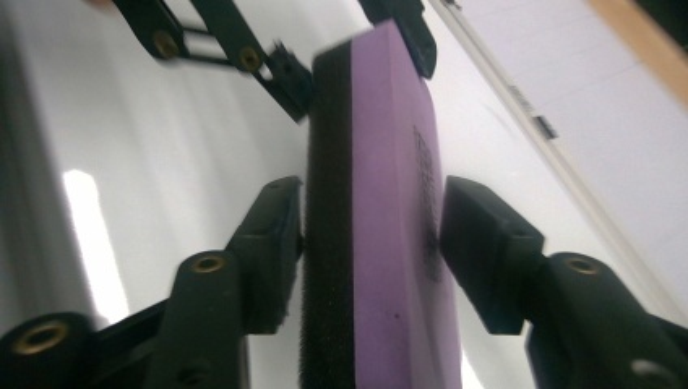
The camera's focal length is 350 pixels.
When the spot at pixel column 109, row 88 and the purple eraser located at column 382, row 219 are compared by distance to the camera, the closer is the purple eraser located at column 382, row 219.
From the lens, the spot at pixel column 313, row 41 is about 23.2 centimeters away.
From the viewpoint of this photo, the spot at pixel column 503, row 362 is 17.4 centimeters away.
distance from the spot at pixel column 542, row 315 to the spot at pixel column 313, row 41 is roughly 21.5 centimeters
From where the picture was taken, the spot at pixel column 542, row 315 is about 6.7 centimeters away.
